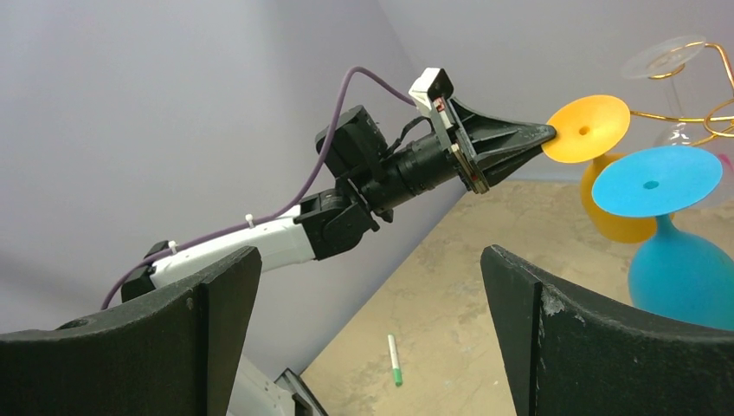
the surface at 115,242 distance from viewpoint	680 millimeters
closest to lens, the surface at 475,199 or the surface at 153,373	The surface at 153,373
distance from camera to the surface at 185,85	712 millimeters
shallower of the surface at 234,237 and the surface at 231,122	The surface at 234,237
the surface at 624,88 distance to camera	647 millimeters
